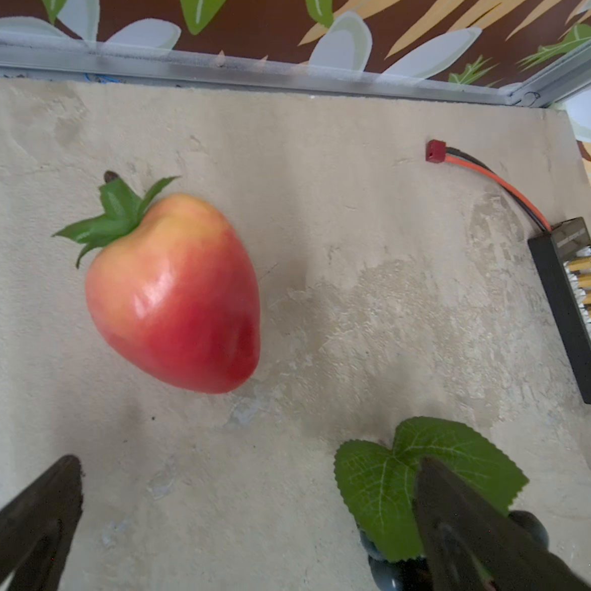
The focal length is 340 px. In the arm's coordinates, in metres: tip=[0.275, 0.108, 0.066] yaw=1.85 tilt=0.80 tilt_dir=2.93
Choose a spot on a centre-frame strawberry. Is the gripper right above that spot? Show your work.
Centre-frame strawberry: pixel (175, 296)
Going straight down, the gripper lands at: (184, 441)
Offset right in the picture ≈ -0.019 m
Offset up in the picture ≈ 0.049 m
Picture right, in the arm's axes = (cos(yaw), sin(yaw)) = (cos(1.85), sin(1.85)) = (-0.276, 0.961)
Picture up, in the arm's axes = (-sin(yaw), cos(yaw)) = (-0.961, -0.276)
Move = offset right * picture right + offset up * picture up = -0.019 * (-0.276, 0.961) + 0.049 * (-0.961, -0.276) = (-0.042, -0.032) m
Target = tip + move = (0.275, 0.108) + (-0.042, -0.032) = (0.233, 0.076) m
Length of the move = sqrt((-0.042)^2 + (-0.032)^2) = 0.053 m
Lined up (within 0.02 m)? 0.053 >= 0.02, so no
